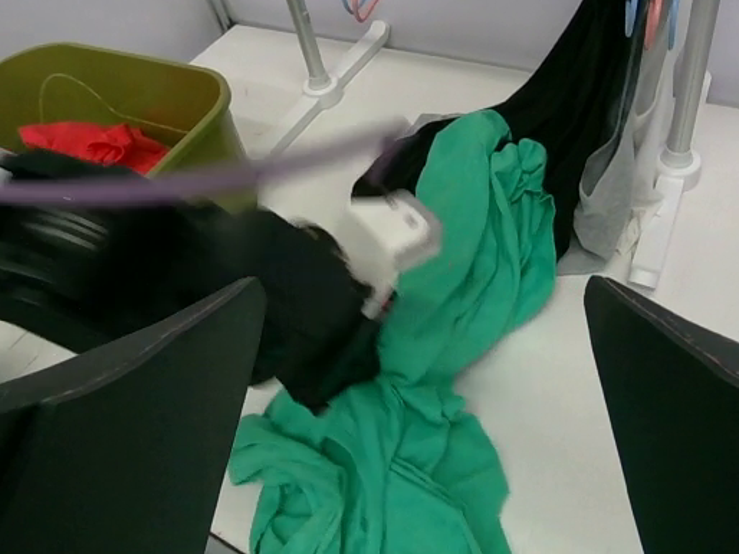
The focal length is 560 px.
**Question:** Lateral shift needed to align the end effector with the cloth located at 391,477 in centimeters? Tell me briefly.
**Answer:** Roughly 2.6 cm left.

**Question:** how far away is the cloth located at 391,477 from the camera in this shot
In centimeters, please. Tell me briefly.
**Answer:** Roughly 43.0 cm from the viewpoint.

